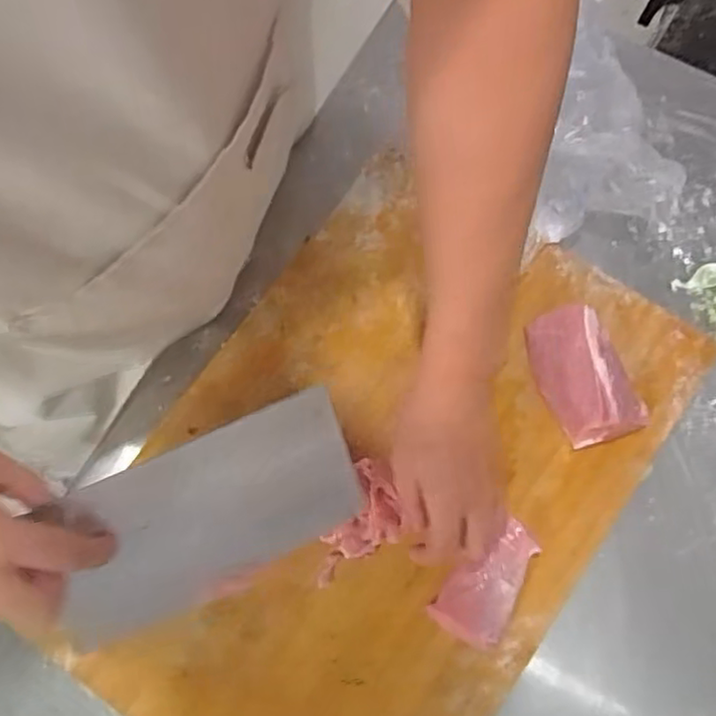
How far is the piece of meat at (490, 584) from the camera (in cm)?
54.9
